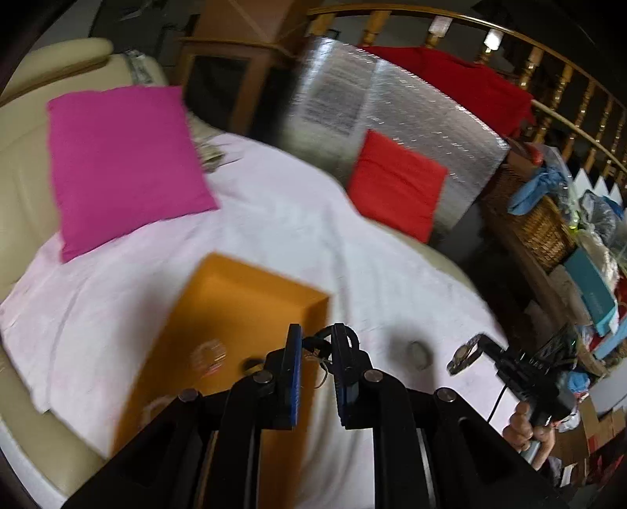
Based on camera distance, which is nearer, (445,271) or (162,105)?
(162,105)

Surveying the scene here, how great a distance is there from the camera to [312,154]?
101.3 centimetres

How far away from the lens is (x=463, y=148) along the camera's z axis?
0.815 meters

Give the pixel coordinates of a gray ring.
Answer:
(418, 353)

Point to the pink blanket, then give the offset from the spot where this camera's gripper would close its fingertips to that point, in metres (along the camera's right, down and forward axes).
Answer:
[274, 219], offset (-0.093, -0.156, 0.454)

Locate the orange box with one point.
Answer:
[239,313]

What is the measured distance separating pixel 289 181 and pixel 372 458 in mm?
662

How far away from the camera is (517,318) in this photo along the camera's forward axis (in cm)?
76.5

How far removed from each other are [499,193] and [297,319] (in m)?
0.936

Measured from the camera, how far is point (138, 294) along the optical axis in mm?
302

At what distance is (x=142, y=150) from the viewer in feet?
1.145

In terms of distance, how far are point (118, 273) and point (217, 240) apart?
20.7 cm

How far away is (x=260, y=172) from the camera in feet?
2.045

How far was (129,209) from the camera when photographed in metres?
0.345

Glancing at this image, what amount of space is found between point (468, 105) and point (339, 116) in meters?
0.577

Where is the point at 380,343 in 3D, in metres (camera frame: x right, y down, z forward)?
(0.121, 0.133, 0.404)

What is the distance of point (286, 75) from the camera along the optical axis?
77.7cm

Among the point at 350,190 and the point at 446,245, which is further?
the point at 446,245

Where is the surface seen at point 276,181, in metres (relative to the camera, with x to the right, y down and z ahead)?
(-0.100, -0.241, 0.631)

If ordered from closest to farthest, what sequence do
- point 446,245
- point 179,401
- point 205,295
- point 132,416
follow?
point 179,401 < point 132,416 < point 205,295 < point 446,245
